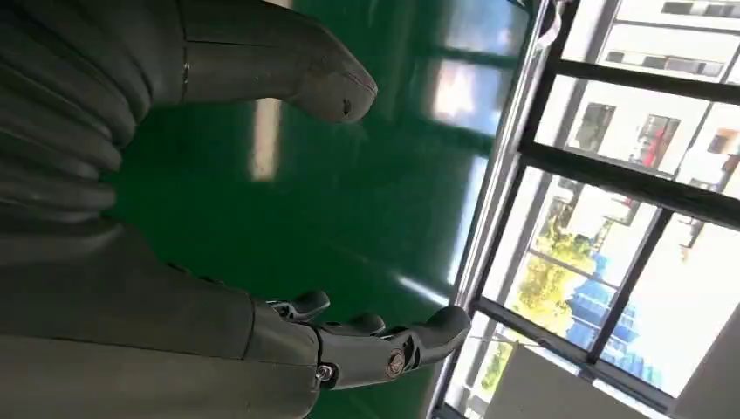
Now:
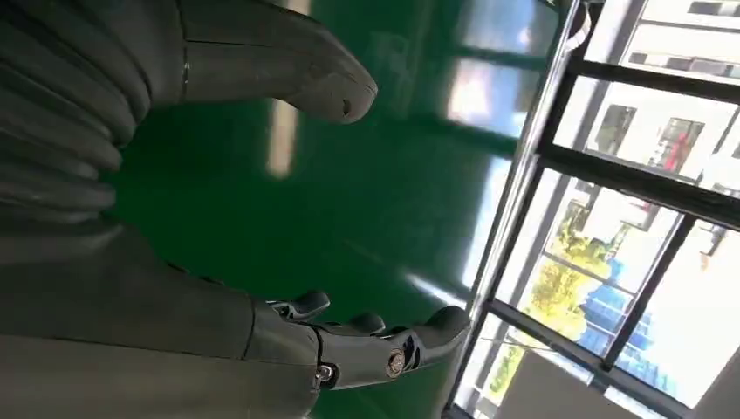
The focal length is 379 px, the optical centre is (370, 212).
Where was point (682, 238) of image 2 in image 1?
[661, 232]
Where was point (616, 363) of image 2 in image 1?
[601, 356]
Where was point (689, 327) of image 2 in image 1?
[671, 318]
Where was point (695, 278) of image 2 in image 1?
[676, 270]
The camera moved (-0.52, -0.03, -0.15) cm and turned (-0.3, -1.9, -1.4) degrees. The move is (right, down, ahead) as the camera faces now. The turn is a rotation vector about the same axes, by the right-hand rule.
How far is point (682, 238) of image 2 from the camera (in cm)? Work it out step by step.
Same point in image 1: (661, 232)
Lens distortion: small
Corrected for the turn = (661, 232) rotated by (0.3, 1.9, 1.4) degrees = (681, 238)
Disparity in x = 681 - 682 = -1 px, too small to triangulate
Depth by eye ~ 237.6 cm
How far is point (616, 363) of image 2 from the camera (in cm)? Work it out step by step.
Same point in image 1: (601, 356)
Lens distortion: small
Corrected for the turn = (601, 356) rotated by (0.3, 1.9, 1.4) degrees = (614, 363)
Disparity in x = 614 - 616 = -2 px, too small to triangulate
Depth by eye ~ 266.8 cm
